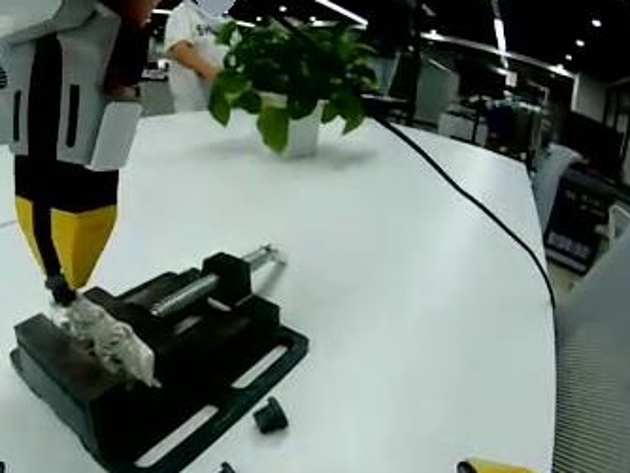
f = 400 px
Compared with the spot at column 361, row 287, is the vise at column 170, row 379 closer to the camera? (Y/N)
Y
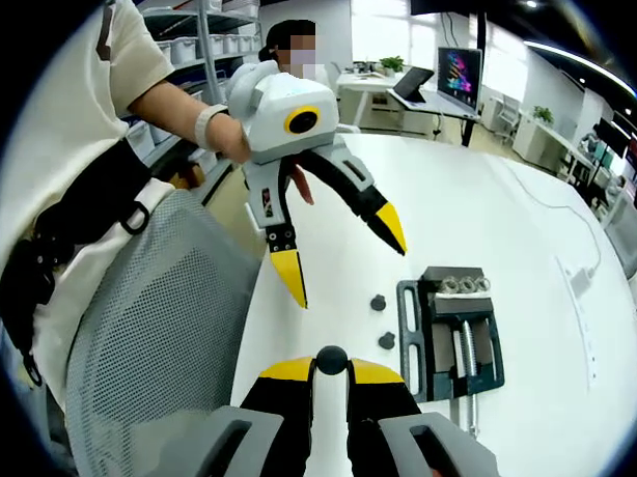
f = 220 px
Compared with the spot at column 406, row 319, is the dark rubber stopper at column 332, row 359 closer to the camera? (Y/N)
Y
